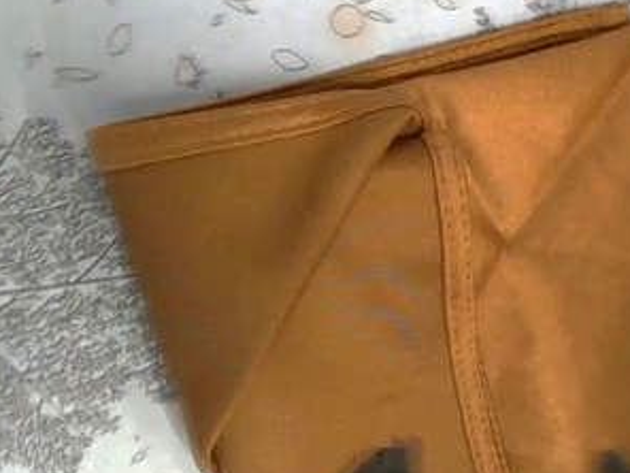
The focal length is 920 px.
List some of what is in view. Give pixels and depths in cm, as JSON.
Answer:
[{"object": "napkin", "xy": [456, 288], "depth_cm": 24.5}]

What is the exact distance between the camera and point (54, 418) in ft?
0.760

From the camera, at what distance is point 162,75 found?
22.6cm

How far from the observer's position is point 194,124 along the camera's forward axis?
22.2cm

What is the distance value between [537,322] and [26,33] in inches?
5.80

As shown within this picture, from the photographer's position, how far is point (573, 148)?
253 millimetres

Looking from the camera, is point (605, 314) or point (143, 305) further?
point (605, 314)

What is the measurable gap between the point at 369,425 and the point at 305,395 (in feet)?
0.074

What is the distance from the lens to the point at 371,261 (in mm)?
236

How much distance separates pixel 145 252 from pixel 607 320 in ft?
0.439

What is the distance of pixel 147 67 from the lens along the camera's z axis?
0.225 meters

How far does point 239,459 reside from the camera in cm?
24.0

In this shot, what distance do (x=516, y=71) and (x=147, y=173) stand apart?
0.097m

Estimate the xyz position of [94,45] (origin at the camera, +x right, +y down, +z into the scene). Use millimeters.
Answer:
(-46, -41, 221)

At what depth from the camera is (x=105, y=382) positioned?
234mm

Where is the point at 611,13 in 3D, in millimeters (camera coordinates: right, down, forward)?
(84, -63, 256)

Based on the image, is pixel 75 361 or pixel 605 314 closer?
pixel 75 361

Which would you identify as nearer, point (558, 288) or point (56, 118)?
point (56, 118)
